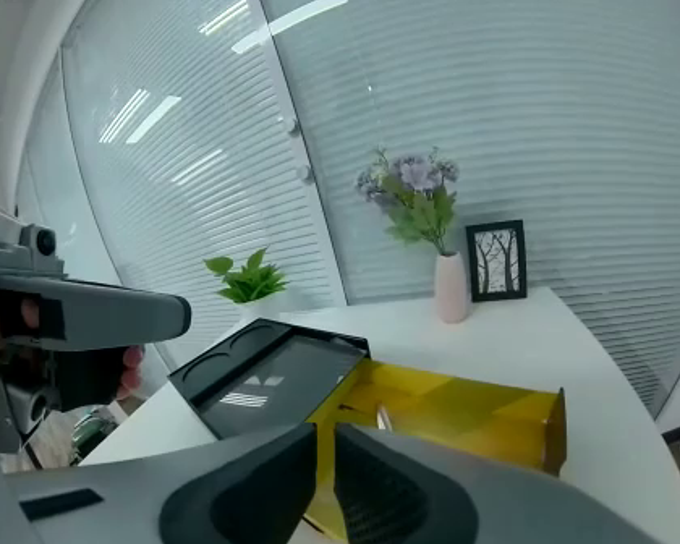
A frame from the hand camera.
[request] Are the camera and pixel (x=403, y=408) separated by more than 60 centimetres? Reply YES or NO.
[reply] NO
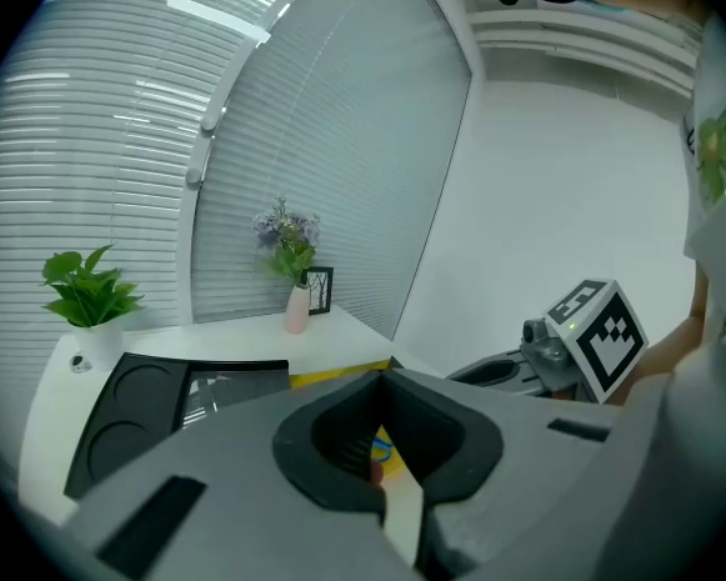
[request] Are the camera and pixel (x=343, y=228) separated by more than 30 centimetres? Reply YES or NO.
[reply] YES
